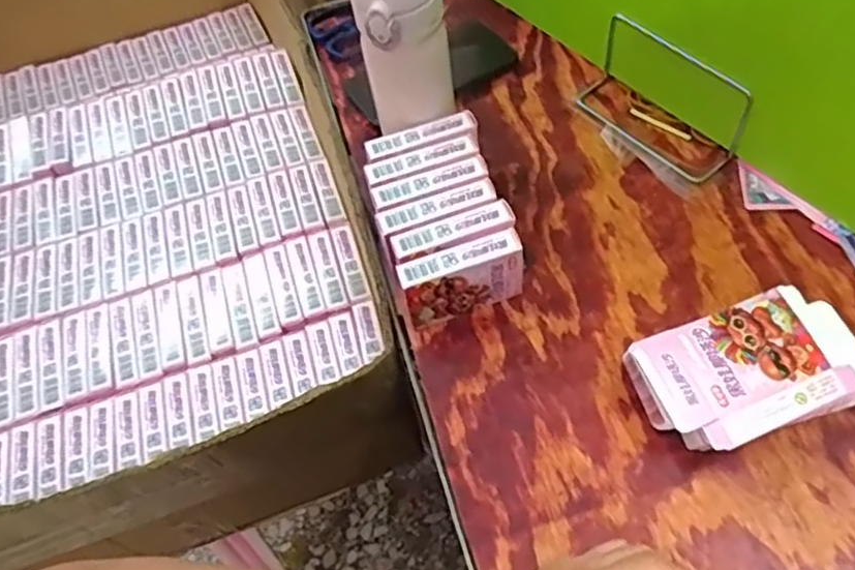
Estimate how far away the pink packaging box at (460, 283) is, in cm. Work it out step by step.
Edge pixels: (403, 299), (523, 258)
True size ~ 9.8 cm
Size in pixels = sqrt((523 - 403)**2 + (299 - 258)**2) = 127 px
Focal length ~ 690 px
Distance from the camera = focal length * true size / size in pixels = 690 * 9.8 / 127 = 53.2 cm
